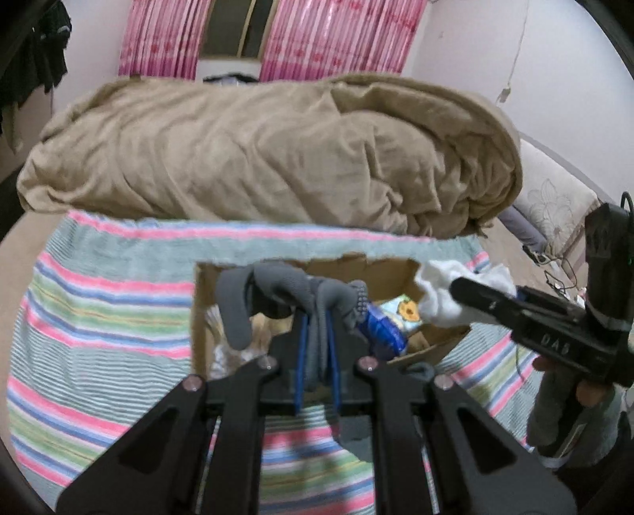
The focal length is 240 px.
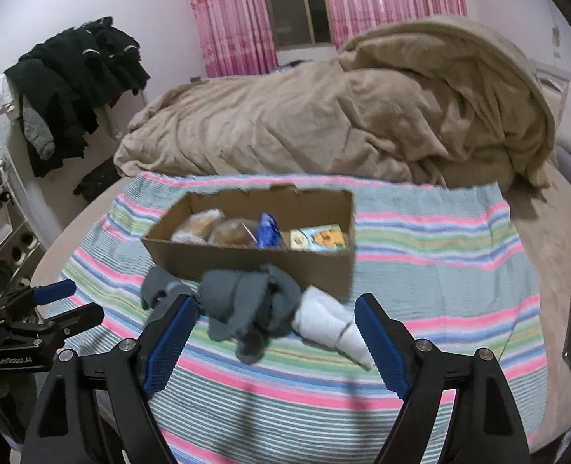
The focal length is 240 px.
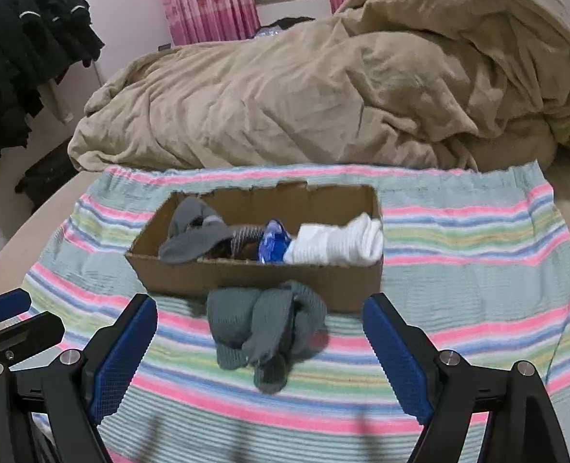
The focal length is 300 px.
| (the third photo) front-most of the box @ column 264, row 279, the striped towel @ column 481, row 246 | The box |
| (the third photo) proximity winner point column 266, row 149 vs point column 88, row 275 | Point column 88, row 275 |
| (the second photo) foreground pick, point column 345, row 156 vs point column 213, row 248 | Point column 213, row 248 |
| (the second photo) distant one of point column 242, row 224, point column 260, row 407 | Point column 242, row 224 |
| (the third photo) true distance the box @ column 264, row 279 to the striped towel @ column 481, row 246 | 271 mm |
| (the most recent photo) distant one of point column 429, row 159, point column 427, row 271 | Point column 429, row 159 |
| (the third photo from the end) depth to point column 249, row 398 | 61 mm |
